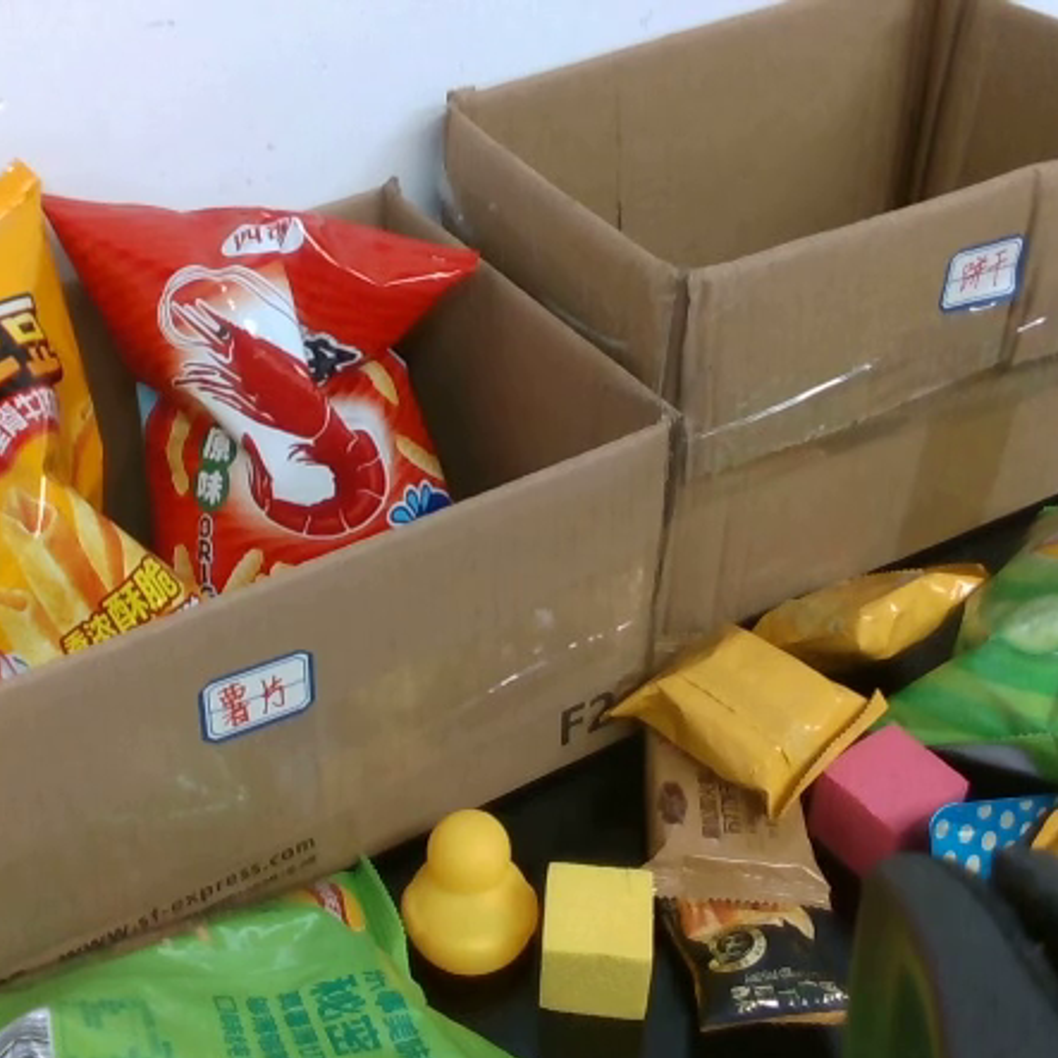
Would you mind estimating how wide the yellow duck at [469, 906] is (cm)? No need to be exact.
That'd be about 5 cm.
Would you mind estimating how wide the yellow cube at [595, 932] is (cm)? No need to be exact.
That'd be about 4 cm.
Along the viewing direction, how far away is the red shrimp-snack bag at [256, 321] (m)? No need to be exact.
0.53 m, roughly.
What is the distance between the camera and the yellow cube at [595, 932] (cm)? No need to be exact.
48 cm or so.
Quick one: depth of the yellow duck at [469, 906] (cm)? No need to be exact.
That's 50 cm.
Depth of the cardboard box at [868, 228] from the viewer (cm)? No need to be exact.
Estimated at 51 cm.
